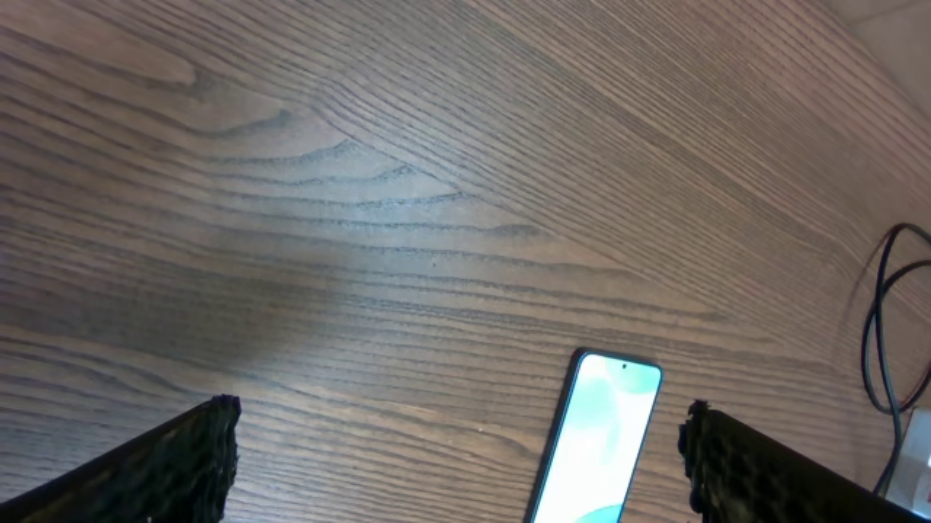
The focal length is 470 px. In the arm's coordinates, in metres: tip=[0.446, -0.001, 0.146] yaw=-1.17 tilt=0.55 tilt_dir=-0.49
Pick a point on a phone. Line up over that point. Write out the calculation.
Phone: at (613, 379)
Where the gripper would land: (330, 295)
Offset right in the image: about 0.175 m
Offset up in the image: about -0.068 m
Image right, in the arm's axes = (cos(yaw), sin(yaw)) = (cos(-1.17), sin(-1.17)) = (0.390, -0.921)
Image up, in the arm's axes = (-sin(yaw), cos(yaw)) = (0.921, 0.390)
Move = offset right * image right + offset up * image up = 0.175 * (0.390, -0.921) + (-0.068) * (0.921, 0.390) = (0.006, -0.188) m
Goal = tip + move = (0.446, -0.001) + (0.006, -0.188) = (0.452, -0.189) m
Distance to move = sqrt(0.006^2 + (-0.188)^2) = 0.188 m
Lined up already (within 0.02 m)? 0.188 >= 0.02, so no
